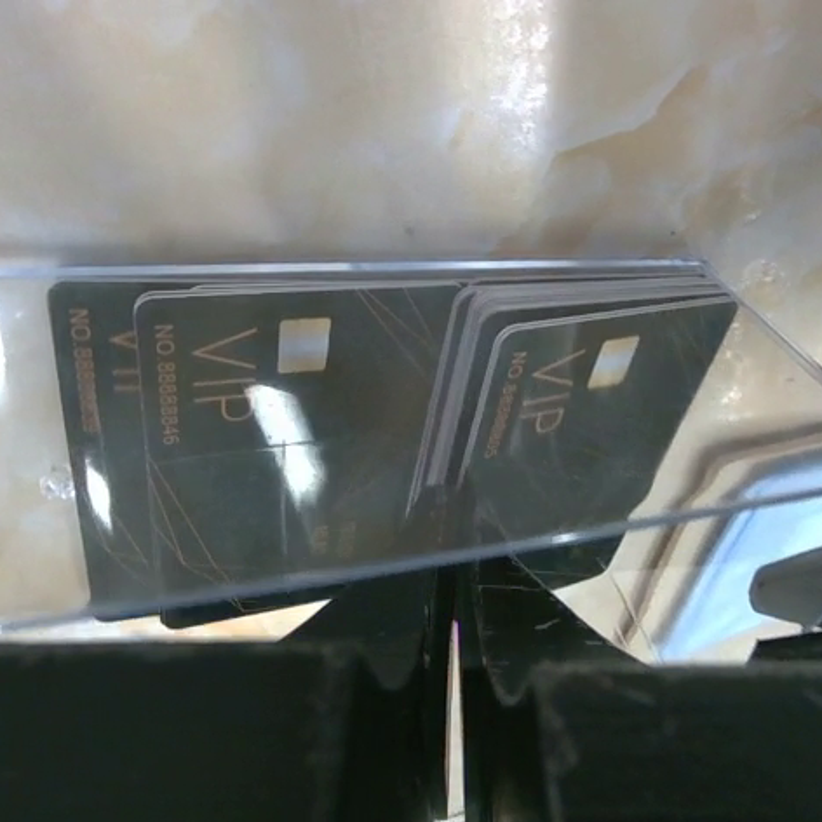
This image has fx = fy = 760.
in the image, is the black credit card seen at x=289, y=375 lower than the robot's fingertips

No

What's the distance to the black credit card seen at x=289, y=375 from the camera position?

13.3 cm

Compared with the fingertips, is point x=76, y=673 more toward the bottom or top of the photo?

Bottom

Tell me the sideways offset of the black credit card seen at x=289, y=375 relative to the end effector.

Left: 2.9 cm

